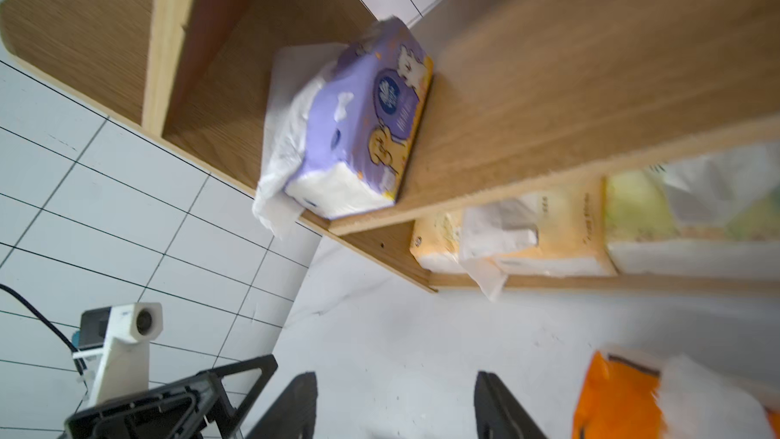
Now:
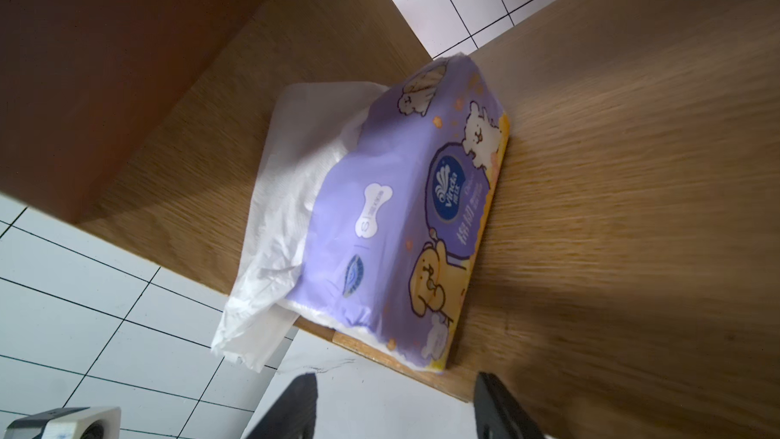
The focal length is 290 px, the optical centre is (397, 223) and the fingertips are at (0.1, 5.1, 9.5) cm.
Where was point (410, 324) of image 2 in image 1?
[370, 166]
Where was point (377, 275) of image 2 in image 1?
[348, 135]
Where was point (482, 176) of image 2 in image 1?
[412, 92]
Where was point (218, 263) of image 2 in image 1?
[246, 168]
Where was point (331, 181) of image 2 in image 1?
[317, 98]
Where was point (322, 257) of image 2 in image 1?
[316, 140]
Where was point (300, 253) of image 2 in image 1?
[302, 144]
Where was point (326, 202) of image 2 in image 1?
[318, 111]
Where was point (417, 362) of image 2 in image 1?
[377, 191]
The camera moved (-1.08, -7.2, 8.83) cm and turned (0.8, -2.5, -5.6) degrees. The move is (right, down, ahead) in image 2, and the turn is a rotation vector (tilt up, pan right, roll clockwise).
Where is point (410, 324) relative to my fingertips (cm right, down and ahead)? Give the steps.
Match in image 1: (370, 166)
Lens distortion: small, but non-square pixels can throw off triangulation
Depth ≈ 11.0 cm
Right of the camera ≈ 0.5 cm
Down from the camera ≈ 3.5 cm
From the fingertips = (right, down, depth) − fingertips = (0.5, 3.5, 11.0) − (0.1, 5.1, 9.5) = (0.4, -1.6, 1.5) cm
Is that point where the fingertips would close? no
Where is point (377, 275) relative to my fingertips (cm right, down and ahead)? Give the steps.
Match in image 1: (348, 135)
Lens distortion: small, but non-square pixels can throw off triangulation
Depth ≈ 10.4 cm
Right of the camera ≈ -0.7 cm
Down from the camera ≈ 1.7 cm
From the fingertips = (right, down, depth) − fingertips = (-0.7, 1.7, 10.4) − (0.1, 5.1, 9.5) = (-0.8, -3.4, 0.9) cm
Is that point where the fingertips would close? no
